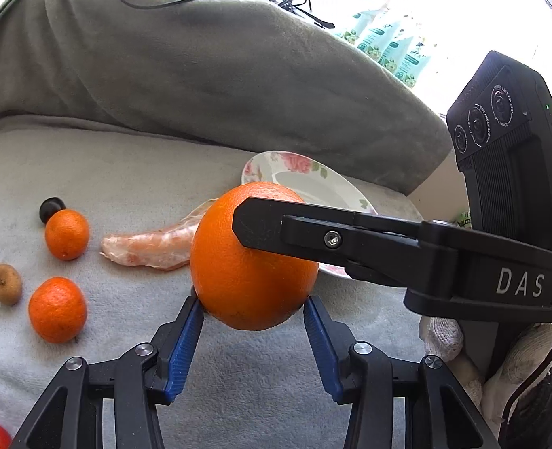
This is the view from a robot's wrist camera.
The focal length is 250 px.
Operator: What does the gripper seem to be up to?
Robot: Picking up an orange fruit
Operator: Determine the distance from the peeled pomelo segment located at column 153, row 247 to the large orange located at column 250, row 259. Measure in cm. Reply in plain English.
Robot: From the peeled pomelo segment located at column 153, row 247 to the large orange located at column 250, row 259 it is 9.3 centimetres.
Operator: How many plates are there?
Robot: There is one plate.
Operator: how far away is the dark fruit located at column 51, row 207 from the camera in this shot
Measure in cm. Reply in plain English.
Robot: The camera sees the dark fruit located at column 51, row 207 at a depth of 13.4 centimetres.
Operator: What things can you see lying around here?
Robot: Fruit, a plate and a grey couch
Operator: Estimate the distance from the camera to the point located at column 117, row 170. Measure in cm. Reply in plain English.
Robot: From the look of it, the point located at column 117, row 170 is 20.8 centimetres from the camera.
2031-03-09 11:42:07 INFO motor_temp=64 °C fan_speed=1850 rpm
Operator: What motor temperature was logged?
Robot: 64 °C
